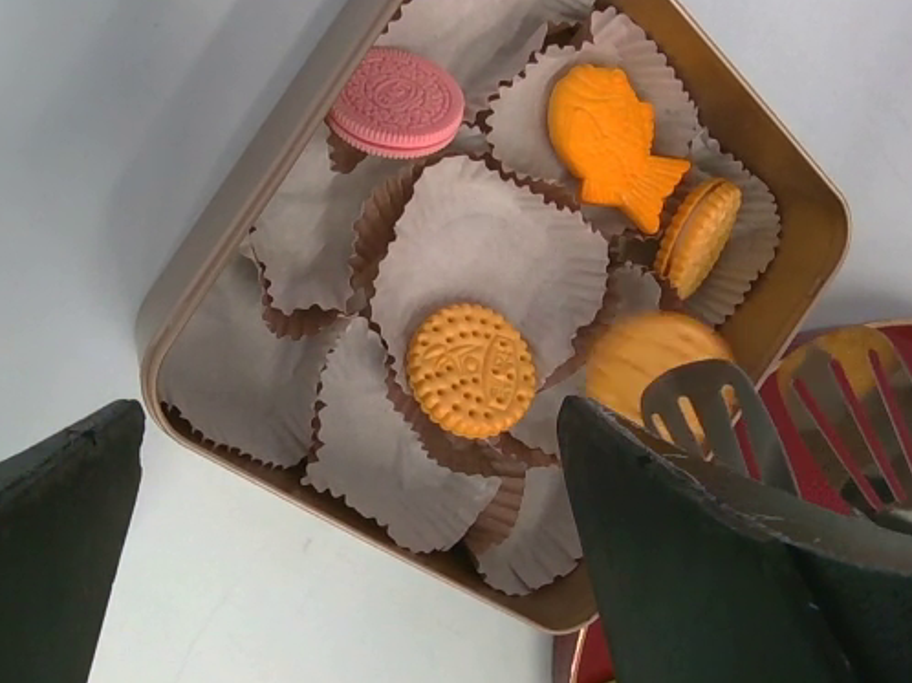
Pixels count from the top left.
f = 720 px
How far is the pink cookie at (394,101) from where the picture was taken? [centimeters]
21.7 cm
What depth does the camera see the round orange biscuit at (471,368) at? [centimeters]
25.0 cm
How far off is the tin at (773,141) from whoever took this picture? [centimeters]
23.6 cm
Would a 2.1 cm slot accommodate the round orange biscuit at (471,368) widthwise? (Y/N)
N
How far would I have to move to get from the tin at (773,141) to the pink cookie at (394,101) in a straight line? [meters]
0.129 m
